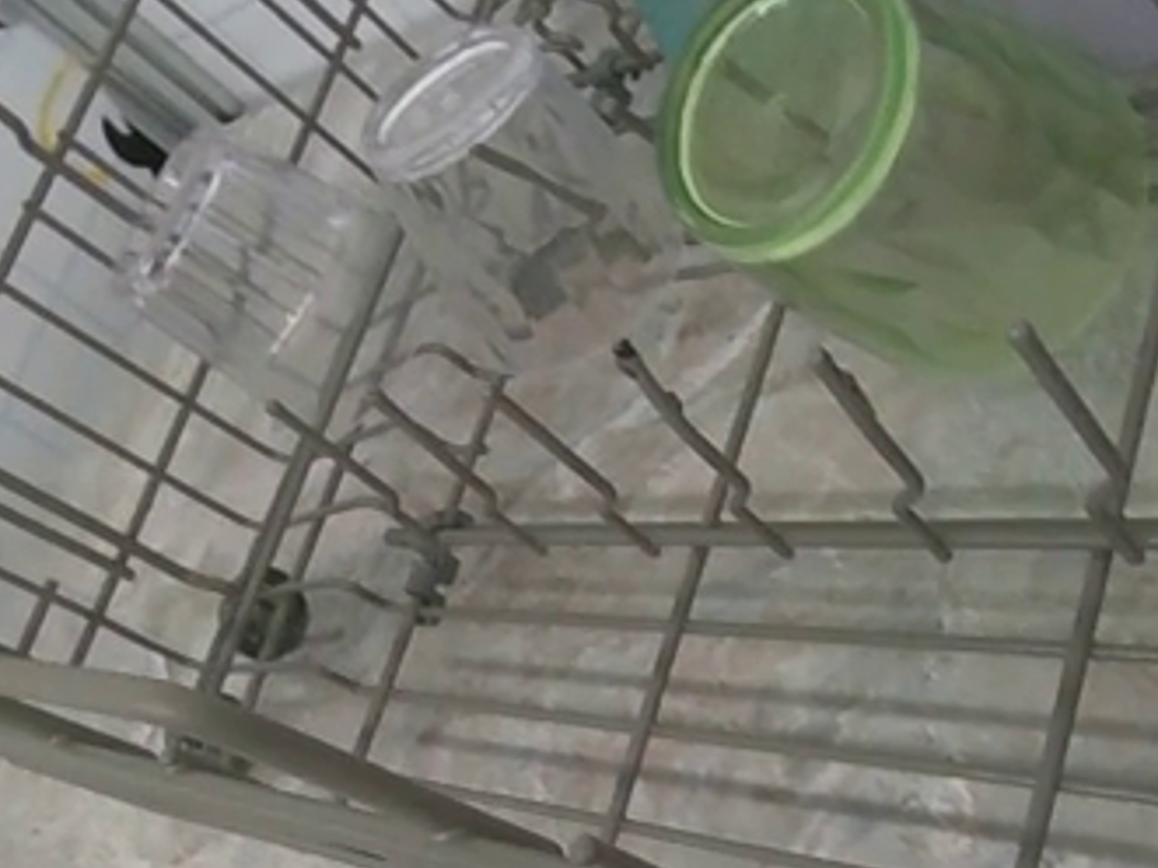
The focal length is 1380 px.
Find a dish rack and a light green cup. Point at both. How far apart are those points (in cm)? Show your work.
Dish rack: at (736, 764), depth: about 37.1 cm
Light green cup: at (907, 159), depth: about 26.6 cm
Gap in the image plane: about 13.0 cm
Depth gap = 37.1 - 26.6 = 10.5 cm
Total distance = sqrt(gap in the image plane^2 + depth gap^2) = sqrt(13.0^2 + 10.5^2) = 16.7 cm
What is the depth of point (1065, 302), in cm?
30.8
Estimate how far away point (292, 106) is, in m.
0.74
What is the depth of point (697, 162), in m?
0.30
